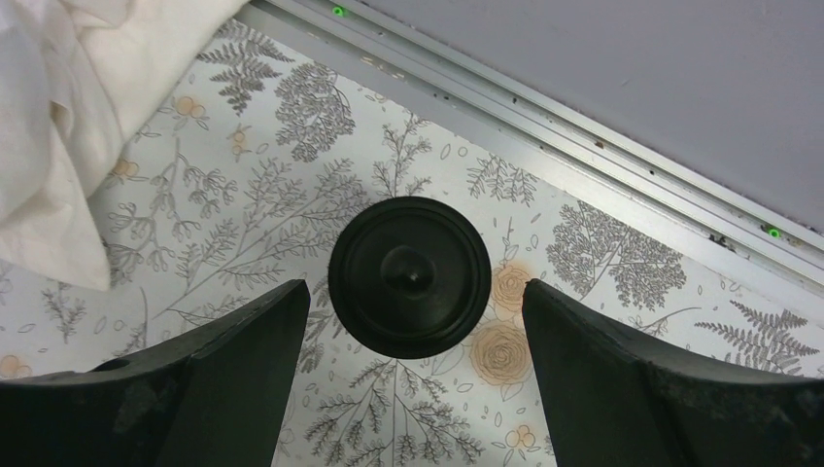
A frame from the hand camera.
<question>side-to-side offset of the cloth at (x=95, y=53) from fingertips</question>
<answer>left: 8.1 in</answer>
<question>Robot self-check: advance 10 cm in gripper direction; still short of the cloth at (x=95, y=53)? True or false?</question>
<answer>true</answer>
